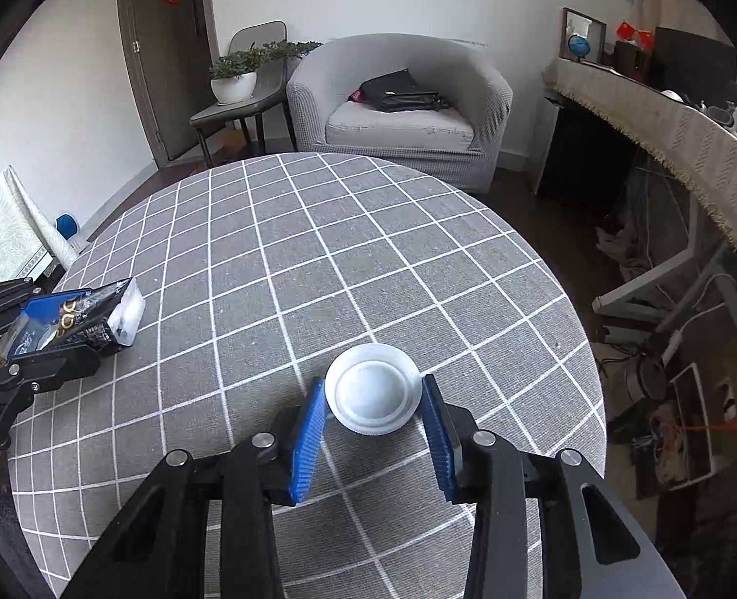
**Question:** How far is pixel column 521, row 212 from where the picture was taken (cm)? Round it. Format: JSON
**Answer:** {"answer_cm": 111}

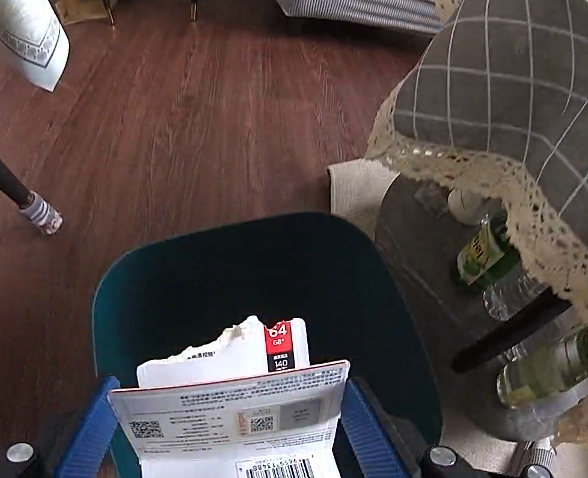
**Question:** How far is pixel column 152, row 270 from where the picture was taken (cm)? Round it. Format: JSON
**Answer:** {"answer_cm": 28}

